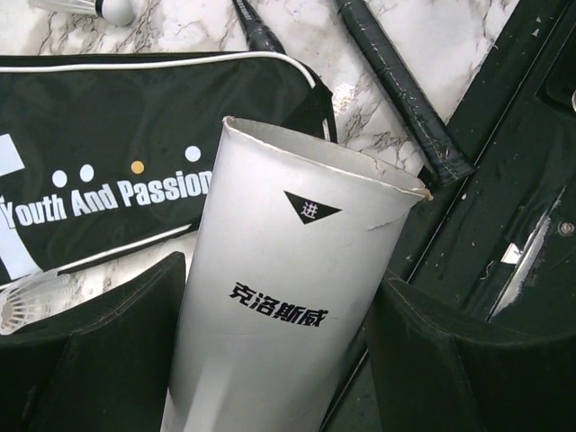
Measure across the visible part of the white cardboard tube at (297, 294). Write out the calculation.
Physical size ≈ 5.5 cm
Edge pixels: (190, 270), (366, 310)
Apparent size = √((366 − 190)² + (310 − 270)²) = 180 px
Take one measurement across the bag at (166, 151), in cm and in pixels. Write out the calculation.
Physical size ≈ 12.5 cm
Edge pixels: (164, 54), (168, 237)
Apparent size = √((168 − 164)² + (237 − 54)²) = 183 px
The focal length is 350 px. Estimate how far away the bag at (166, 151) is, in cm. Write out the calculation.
Depth = focal length × physical size ÷ apparent size = 350 × 12.5 ÷ 183 = 23.9 cm
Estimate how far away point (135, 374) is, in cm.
9.6
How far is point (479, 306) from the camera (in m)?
0.260
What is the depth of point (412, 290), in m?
0.106
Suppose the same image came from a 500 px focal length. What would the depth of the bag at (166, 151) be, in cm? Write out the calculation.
Depth = focal length × physical size ÷ apparent size = 500 × 12.5 ÷ 183 = 34.2 cm
